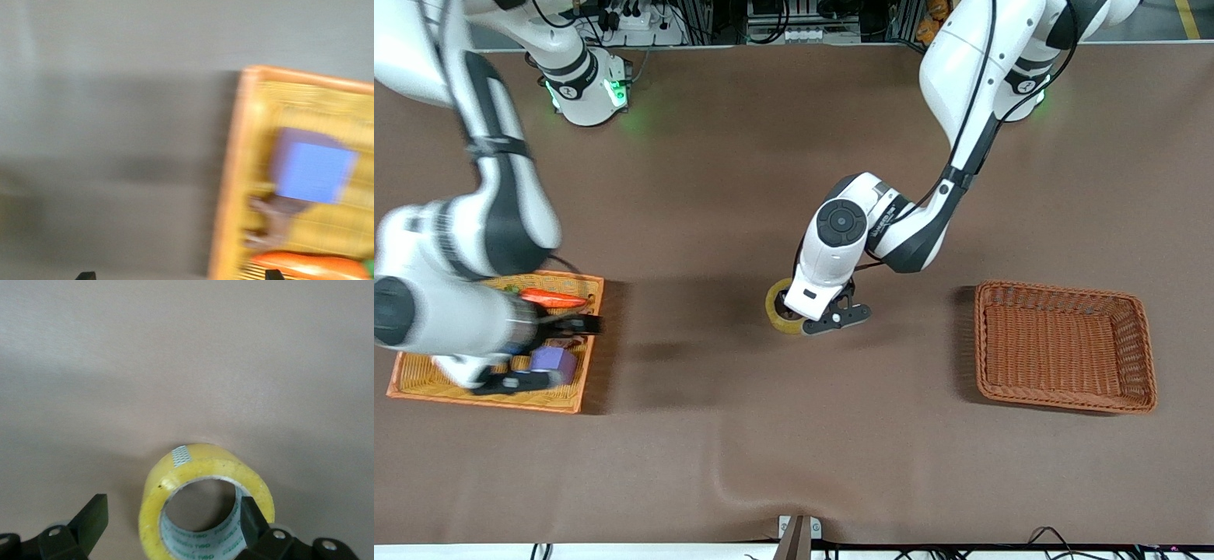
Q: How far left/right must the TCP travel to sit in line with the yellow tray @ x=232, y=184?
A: Right: 4 cm
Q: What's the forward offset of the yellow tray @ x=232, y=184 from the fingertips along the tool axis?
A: Around 14 cm
